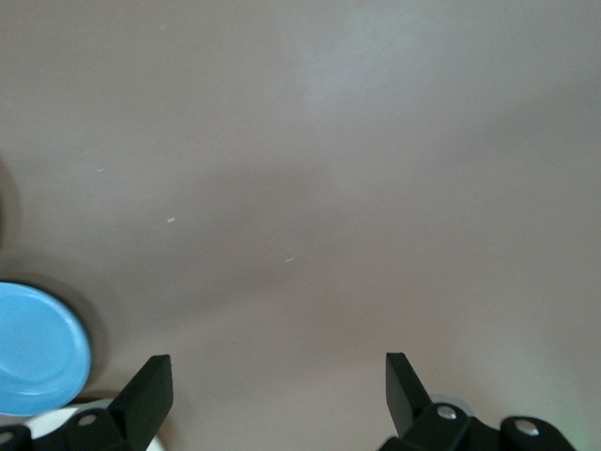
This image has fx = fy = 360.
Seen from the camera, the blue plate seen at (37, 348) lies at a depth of 19.2 inches.
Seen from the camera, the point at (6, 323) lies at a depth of 18.8 inches.
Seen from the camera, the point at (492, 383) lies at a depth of 21.2 inches.
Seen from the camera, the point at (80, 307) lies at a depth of 19.1 inches.
